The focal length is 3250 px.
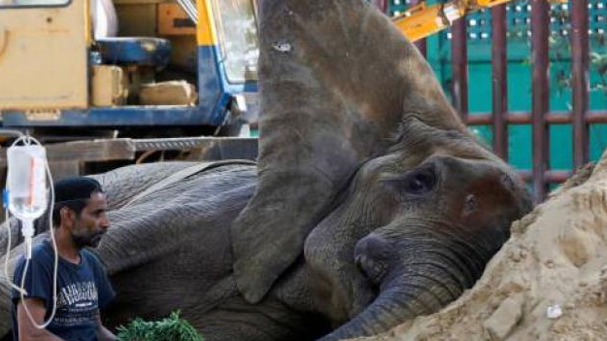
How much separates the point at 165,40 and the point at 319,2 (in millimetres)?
8770

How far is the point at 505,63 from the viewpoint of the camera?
32.6 metres

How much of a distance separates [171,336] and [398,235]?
1.29 m

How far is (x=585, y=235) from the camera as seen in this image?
1210cm

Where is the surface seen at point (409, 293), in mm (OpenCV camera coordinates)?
(454, 529, 13937)

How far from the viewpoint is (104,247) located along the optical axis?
56.8 ft

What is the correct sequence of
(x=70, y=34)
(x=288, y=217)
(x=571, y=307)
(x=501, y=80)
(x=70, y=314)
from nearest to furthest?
1. (x=571, y=307)
2. (x=70, y=314)
3. (x=288, y=217)
4. (x=70, y=34)
5. (x=501, y=80)

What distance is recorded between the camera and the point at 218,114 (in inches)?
1004

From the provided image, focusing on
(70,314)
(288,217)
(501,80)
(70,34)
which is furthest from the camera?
(501,80)

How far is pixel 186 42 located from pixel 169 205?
363 inches

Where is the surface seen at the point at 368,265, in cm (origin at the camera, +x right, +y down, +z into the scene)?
(30, 44, 1496)

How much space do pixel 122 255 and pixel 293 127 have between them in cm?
115

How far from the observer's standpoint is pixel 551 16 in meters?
32.6

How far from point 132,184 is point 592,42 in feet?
43.4

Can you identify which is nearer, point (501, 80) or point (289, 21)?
point (289, 21)

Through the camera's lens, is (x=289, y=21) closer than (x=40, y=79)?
Yes

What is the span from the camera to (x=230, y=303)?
1684 centimetres

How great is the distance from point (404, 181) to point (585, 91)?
16.0 m

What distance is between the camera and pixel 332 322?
15957 mm

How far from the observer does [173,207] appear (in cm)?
1764

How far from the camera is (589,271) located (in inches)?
467

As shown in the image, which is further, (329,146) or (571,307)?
(329,146)

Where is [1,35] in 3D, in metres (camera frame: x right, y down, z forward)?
(-2.35, -1.05, 25.30)
